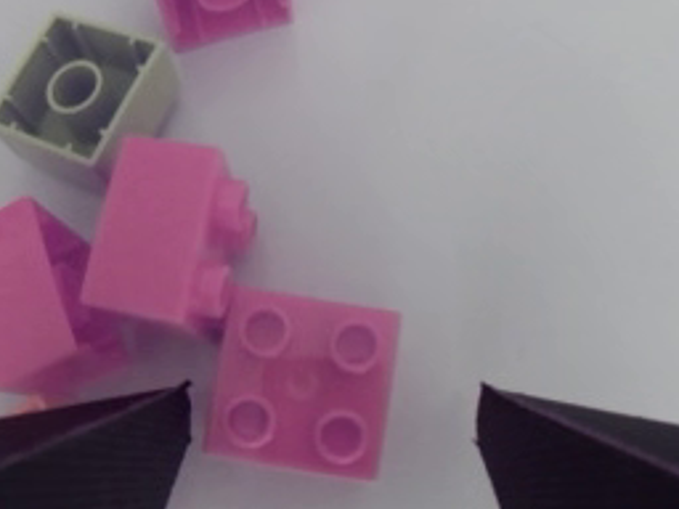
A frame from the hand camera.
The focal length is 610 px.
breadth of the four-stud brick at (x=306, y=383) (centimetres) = 3
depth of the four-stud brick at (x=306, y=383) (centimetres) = 10
